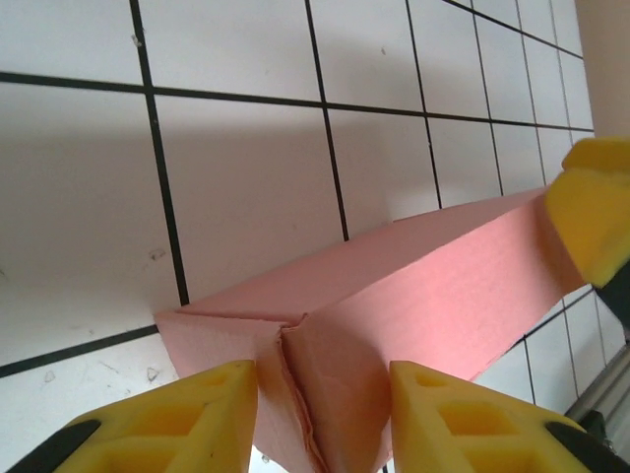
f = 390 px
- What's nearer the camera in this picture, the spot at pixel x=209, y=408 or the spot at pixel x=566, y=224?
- The spot at pixel x=209, y=408.
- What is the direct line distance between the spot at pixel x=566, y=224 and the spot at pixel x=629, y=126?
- 55.4cm.
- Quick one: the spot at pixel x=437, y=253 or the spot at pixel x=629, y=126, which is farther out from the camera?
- The spot at pixel x=629, y=126.
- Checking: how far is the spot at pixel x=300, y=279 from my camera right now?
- 13.7cm.
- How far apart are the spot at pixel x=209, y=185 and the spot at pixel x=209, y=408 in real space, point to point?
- 12.7cm.
